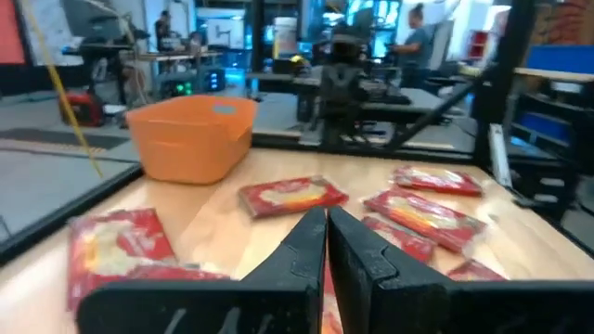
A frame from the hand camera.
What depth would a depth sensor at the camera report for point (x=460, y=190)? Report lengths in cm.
56.8
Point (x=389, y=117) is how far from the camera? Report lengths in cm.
106.5
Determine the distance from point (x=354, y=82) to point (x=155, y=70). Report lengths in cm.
473.8
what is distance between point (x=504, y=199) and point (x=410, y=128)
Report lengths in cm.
25.3
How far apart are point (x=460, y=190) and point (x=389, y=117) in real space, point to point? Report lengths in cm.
54.6
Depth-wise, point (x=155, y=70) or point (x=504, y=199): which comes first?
point (x=504, y=199)
